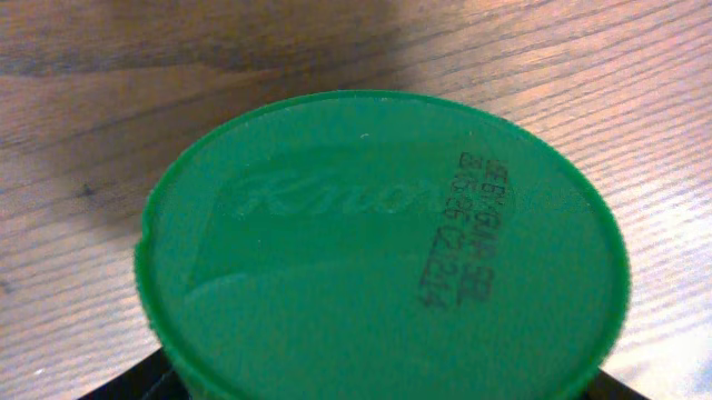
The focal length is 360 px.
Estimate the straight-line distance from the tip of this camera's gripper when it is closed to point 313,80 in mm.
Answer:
70

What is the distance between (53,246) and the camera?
10.3 centimetres

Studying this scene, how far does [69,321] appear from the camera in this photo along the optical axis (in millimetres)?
111

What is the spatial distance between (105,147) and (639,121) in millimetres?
179

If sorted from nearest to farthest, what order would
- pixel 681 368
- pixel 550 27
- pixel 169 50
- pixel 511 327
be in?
pixel 511 327, pixel 169 50, pixel 550 27, pixel 681 368

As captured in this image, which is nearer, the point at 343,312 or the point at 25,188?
the point at 343,312

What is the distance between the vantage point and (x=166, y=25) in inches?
3.59

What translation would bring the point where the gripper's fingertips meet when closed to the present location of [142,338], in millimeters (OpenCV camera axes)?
(-71, 12, 23)

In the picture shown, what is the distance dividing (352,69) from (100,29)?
6.4cm

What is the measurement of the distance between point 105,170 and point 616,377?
9.54 inches

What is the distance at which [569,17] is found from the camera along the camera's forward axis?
0.376 ft

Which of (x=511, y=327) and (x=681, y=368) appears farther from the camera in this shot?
(x=681, y=368)

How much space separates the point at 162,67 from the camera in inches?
3.70

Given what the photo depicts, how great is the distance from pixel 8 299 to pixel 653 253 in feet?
0.792

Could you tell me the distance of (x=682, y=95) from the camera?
0.443 feet

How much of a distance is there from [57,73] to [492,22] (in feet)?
0.395

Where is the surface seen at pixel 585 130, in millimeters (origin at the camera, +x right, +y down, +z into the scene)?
(83, -25, 131)

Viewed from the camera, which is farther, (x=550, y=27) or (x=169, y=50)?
(x=550, y=27)

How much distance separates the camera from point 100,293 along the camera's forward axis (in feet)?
0.362

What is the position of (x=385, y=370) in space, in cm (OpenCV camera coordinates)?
(0.3, 2.1, 4.5)

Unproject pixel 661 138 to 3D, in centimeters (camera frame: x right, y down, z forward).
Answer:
(11.8, -2.4, 14.0)

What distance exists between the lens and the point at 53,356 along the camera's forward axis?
114mm

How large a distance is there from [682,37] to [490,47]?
0.075 m

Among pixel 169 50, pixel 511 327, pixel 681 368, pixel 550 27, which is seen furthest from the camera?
pixel 681 368

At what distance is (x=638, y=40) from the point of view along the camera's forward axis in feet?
0.403

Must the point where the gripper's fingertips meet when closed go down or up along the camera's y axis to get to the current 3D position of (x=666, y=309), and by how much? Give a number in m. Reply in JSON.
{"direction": "down", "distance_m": 0.020}

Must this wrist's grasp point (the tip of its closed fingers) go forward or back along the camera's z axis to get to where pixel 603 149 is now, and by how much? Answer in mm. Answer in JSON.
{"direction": "forward", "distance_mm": 40}
